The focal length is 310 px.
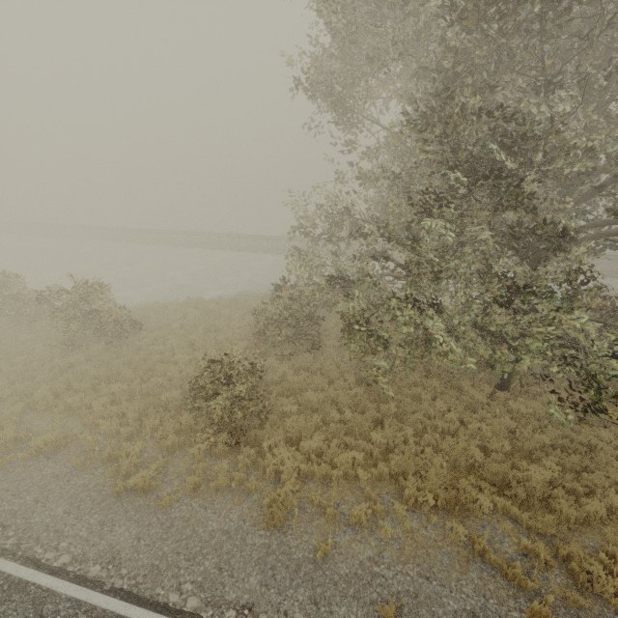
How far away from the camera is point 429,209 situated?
6859mm

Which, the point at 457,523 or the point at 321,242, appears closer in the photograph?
the point at 457,523

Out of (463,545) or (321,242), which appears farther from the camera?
(321,242)

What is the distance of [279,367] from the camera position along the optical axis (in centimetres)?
1209

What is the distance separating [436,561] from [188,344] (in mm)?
11722

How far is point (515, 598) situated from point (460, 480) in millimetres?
2406

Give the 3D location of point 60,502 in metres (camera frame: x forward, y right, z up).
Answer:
(7.48, -6.02, -4.69)

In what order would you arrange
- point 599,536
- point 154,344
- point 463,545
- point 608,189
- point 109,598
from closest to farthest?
1. point 109,598
2. point 463,545
3. point 599,536
4. point 608,189
5. point 154,344

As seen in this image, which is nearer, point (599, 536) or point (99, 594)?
point (99, 594)

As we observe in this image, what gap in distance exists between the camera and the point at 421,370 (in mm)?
9469

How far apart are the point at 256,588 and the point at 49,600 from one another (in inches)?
147

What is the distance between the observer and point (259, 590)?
19.4ft

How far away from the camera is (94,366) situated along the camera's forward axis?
12820 mm

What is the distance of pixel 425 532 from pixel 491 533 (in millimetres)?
1482

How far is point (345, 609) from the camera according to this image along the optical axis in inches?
223

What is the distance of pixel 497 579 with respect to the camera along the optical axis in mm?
6090

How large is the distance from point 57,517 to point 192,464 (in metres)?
3.00

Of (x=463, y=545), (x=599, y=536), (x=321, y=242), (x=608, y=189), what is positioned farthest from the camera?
(x=321, y=242)

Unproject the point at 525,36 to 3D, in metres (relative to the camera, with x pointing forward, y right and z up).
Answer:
(6.25, 4.39, 5.52)

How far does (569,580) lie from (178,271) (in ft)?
90.9
